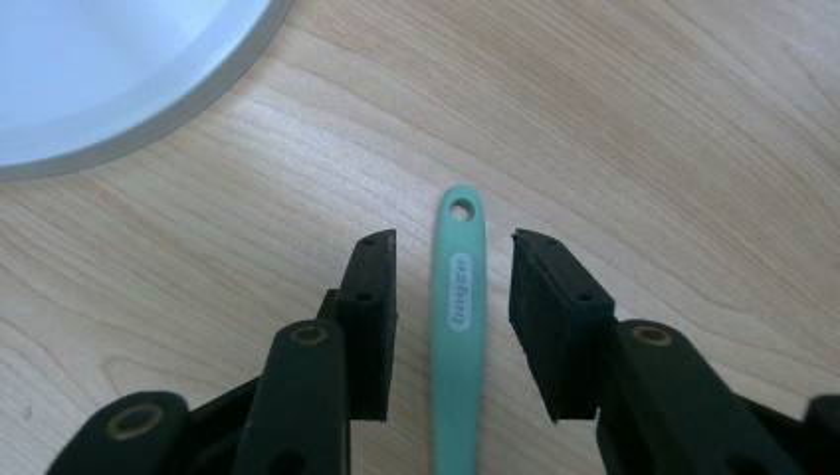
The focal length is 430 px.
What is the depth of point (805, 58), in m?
0.16
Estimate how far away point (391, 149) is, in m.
0.15
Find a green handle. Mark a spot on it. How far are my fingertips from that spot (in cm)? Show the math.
Where the fingertips would meet: pixel (453, 262), depth: about 11.2 cm
Green handle: pixel (458, 272), depth: about 13.9 cm
Forward = object depth - fingertip depth = 13.9 - 11.2 = 2.7 cm
Right of the fingertips: about 0.4 cm
Down from the fingertips: about 0.5 cm
Distance = sqrt(forward^2 + right^2 + down^2) = sqrt(2.7^2 + 0.4^2 + 0.5^2) = 2.8 cm
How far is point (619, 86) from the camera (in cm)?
15.4
